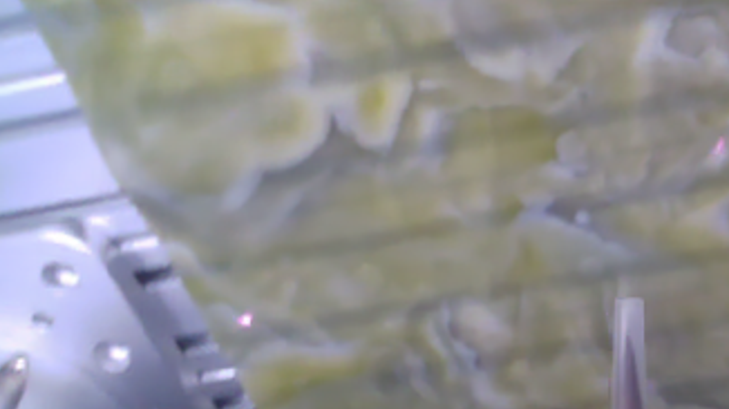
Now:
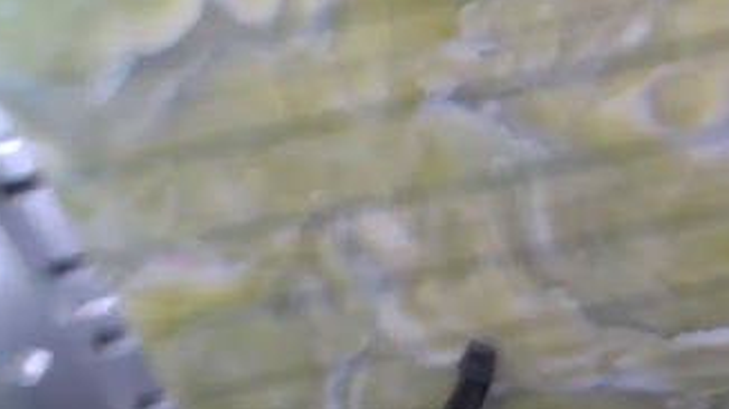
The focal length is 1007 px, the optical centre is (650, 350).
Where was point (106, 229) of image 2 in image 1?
[229, 312]
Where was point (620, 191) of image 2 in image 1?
[698, 289]
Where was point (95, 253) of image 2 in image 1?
[218, 332]
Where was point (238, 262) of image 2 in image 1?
[348, 342]
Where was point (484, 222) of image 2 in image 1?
[572, 313]
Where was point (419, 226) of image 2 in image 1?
[513, 315]
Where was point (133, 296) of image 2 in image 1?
[253, 368]
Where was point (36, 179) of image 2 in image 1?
[169, 270]
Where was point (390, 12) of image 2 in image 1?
[495, 137]
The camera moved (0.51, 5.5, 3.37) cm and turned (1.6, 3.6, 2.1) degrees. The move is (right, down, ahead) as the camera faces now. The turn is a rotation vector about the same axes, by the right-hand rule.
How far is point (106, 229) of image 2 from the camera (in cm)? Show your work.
In image 1: (229, 312)
Lens distortion: small
With the camera's turn undone = (229, 312) rotated by (-1.6, -3.6, -2.1) degrees = (152, 357)
Parallax in y = 357 - 229 = 128 px
Pixels from centre = 357 - 350 = 7 px
Depth = (focal length * move down - pixels from centre * move ahead) / parallax = (1007 * 5.5 - 7 * 3.37) / 128 = (5538.5 - 23.59) / 128 = 5514.91 / 128 = 43.1 cm
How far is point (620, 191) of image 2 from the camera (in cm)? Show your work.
In image 1: (698, 289)
Lens distortion: small
With the camera's turn undone = (698, 289) rotated by (-1.6, -3.6, -2.1) degrees = (633, 317)
Parallax in y = 317 - 191 = 126 px
Pixels from centre = 317 - 350 = -33 px
Depth = (focal length * move down - pixels from centre * move ahead) / parallax = (1007 * 5.5 - (-33) * 3.37) / 126 = (5538.5 - (-111.21)) / 126 = 5649.71 / 126 = 44.8 cm
